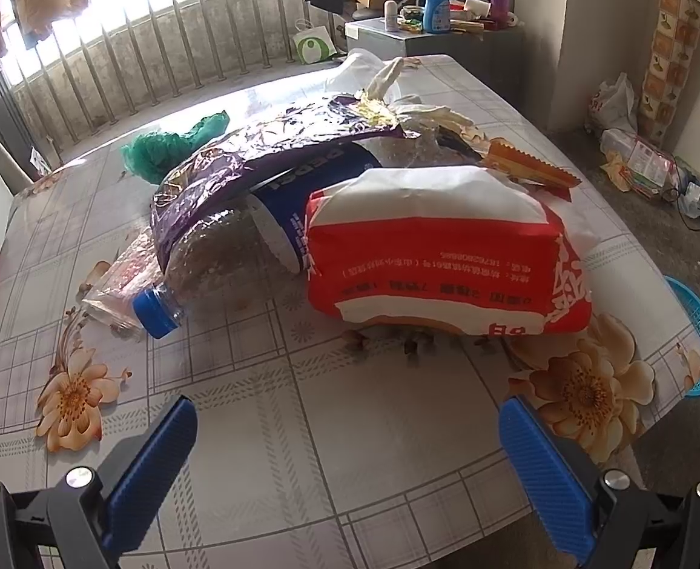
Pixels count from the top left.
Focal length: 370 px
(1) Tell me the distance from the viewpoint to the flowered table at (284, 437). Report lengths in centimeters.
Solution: 18.6 centimeters.
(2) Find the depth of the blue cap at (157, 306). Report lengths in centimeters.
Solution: 19.7 centimeters.
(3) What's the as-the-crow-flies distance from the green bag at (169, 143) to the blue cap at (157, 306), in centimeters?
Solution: 20.9 centimeters.
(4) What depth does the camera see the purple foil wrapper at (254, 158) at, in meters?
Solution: 0.216 meters.
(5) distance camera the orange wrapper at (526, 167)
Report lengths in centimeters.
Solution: 22.3 centimeters.
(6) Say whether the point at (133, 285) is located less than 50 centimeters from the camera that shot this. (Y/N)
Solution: Y.
